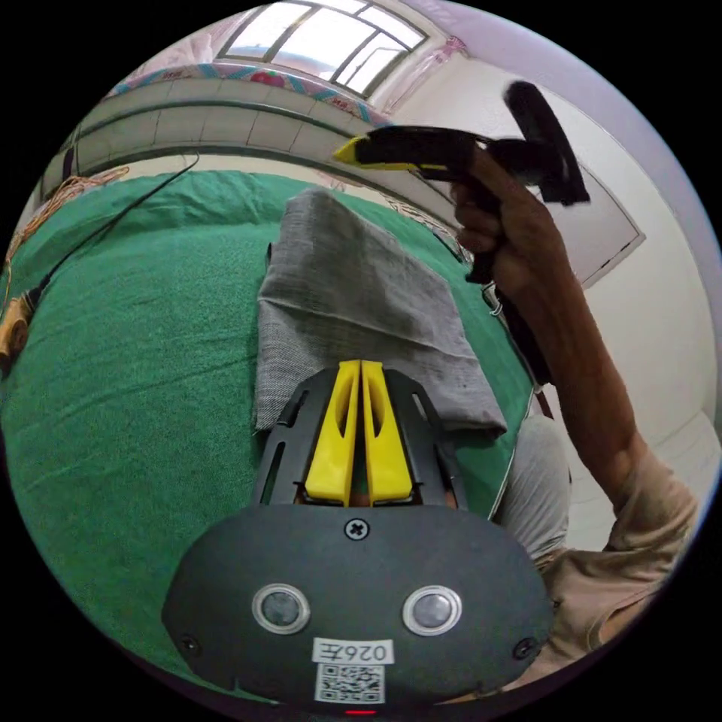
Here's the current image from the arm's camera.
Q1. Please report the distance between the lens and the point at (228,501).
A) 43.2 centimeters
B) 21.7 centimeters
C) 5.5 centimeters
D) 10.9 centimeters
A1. D) 10.9 centimeters

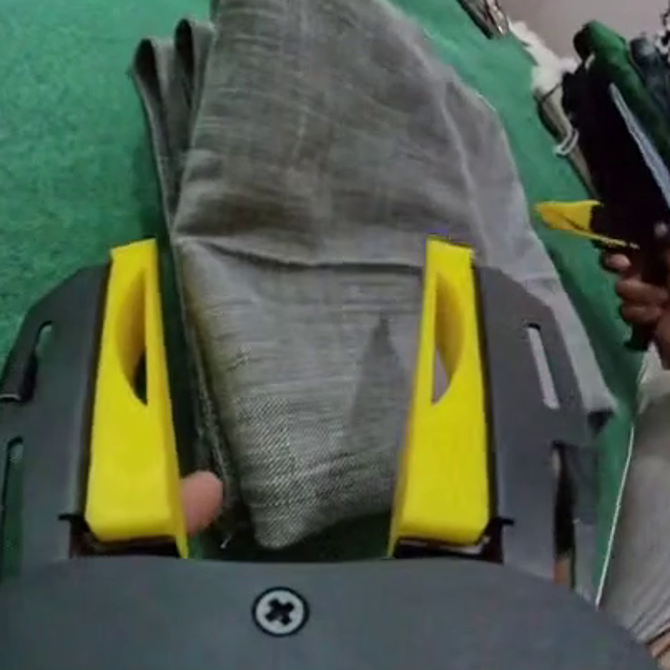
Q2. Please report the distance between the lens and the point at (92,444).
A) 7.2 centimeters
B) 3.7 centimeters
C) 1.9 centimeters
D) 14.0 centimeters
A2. A) 7.2 centimeters

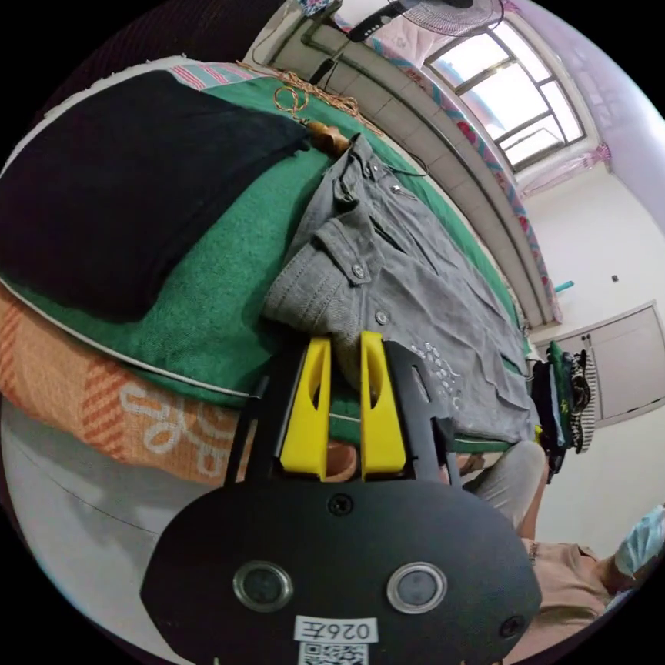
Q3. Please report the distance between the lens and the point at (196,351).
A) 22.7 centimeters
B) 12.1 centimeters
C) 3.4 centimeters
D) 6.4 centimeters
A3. B) 12.1 centimeters

